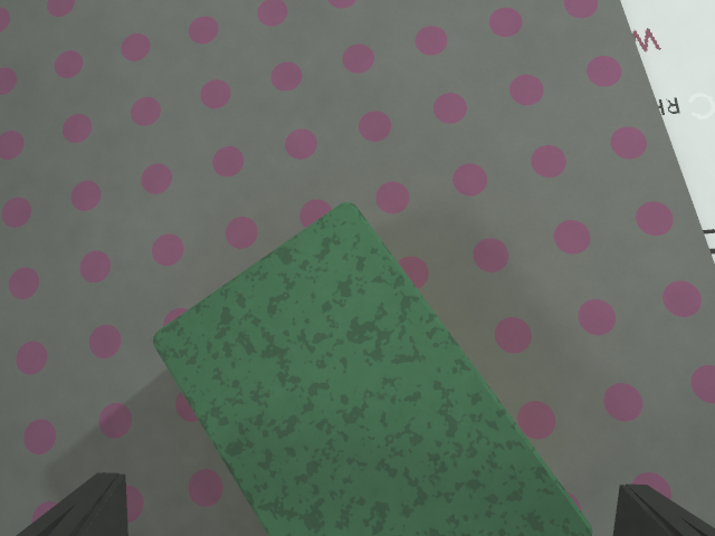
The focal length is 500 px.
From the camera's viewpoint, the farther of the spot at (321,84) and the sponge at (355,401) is the spot at (321,84).
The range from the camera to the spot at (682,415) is 5.8 inches.
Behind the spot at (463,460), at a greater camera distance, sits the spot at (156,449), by 1.5 inches.
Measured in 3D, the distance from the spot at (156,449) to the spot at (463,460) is 3.7 inches.
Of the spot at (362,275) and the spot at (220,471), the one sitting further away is the spot at (220,471).
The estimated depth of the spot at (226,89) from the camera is 6.6 inches.
